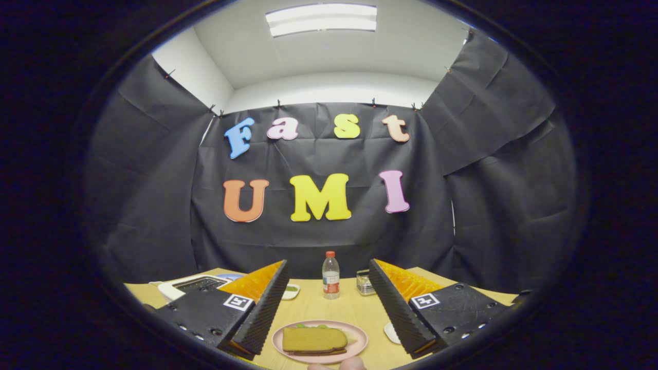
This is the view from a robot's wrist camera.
Pixel (223, 149) to pixel (230, 114), how far, in cm?
40.6 cm
Which is at less depth: pixel (223, 149) or pixel (227, 267)?
Pixel (227, 267)
Of pixel (230, 114) and pixel (463, 206), which sits deeper in the scene?
Pixel (230, 114)
Estimate the camera's range to pixel (416, 251). (in cm)
90.9 cm
Range to pixel (209, 273), in cm?
56.8 cm
If you measured straight from pixel (416, 251) to pixel (415, 176) with a ruler, what would you get, in cm?
59.2 cm
What distance is pixel (415, 176) from the camera at, in cm?
106.0 cm
how far away is pixel (209, 273) from pixel (227, 267)
(in cm)
20.6 cm
